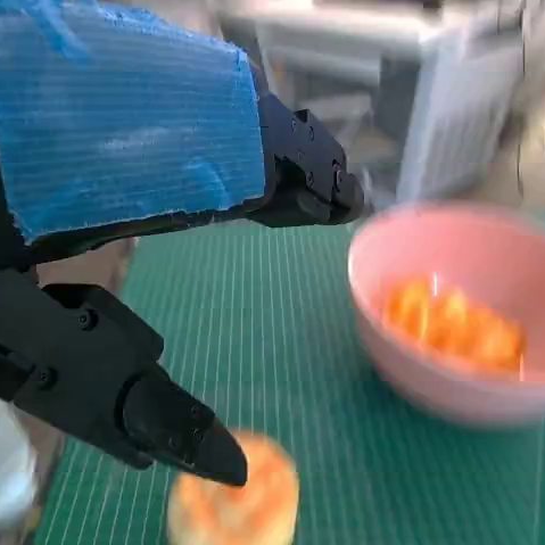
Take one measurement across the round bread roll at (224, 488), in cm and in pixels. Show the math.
Actual size ≈ 7.5 cm
Endpoints: (172, 488), (298, 488)
Apparent size = 298 - 172 = 126 px
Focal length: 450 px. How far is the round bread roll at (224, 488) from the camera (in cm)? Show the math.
Depth = focal length × actual size / apparent size = 450 × 7.5 / 126 = 26.8 cm
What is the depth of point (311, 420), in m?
0.341
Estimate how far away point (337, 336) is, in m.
0.410
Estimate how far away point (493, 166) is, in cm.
205.7
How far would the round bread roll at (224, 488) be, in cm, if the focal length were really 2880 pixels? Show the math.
Depth = focal length × actual size / apparent size = 2880 × 7.5 / 126 = 171.4 cm
